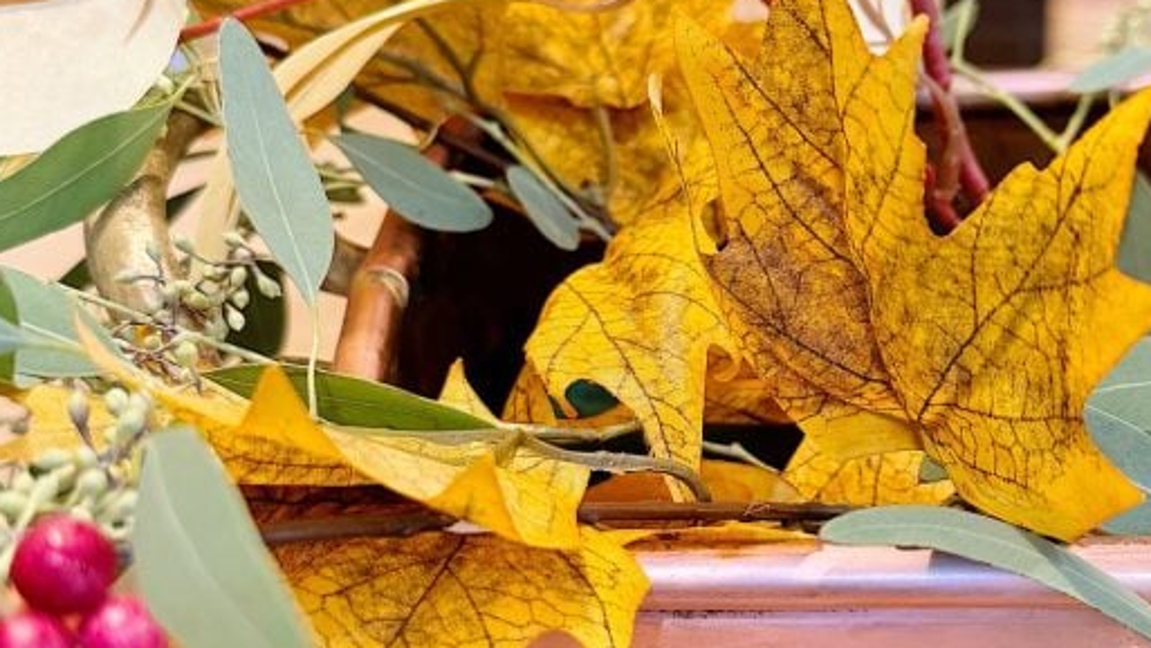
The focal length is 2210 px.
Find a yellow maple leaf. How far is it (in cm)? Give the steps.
Pixel: (900, 283)
Opposite edges: (694, 34), (1113, 510)
Size in the image = √((1113 - 694)² + (510 - 34)²) = 634 px
Real size ≈ 13.2 cm
Depth = focal length · real size / size in the image = 2210 · 13.2 / 634 = 46.0 cm
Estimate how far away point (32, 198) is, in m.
0.52
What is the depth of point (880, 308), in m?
0.47
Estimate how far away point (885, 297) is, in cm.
47.3
